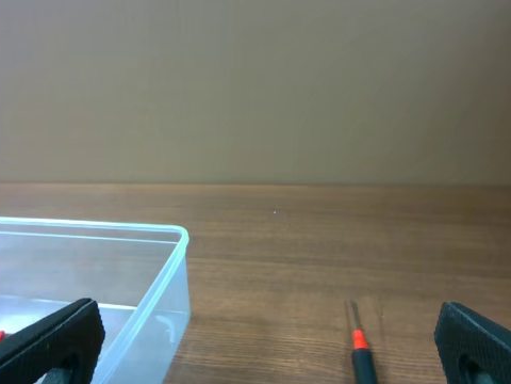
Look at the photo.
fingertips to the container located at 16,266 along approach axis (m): 0.222
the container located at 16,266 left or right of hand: left
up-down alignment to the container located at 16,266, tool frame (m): 0.151 down
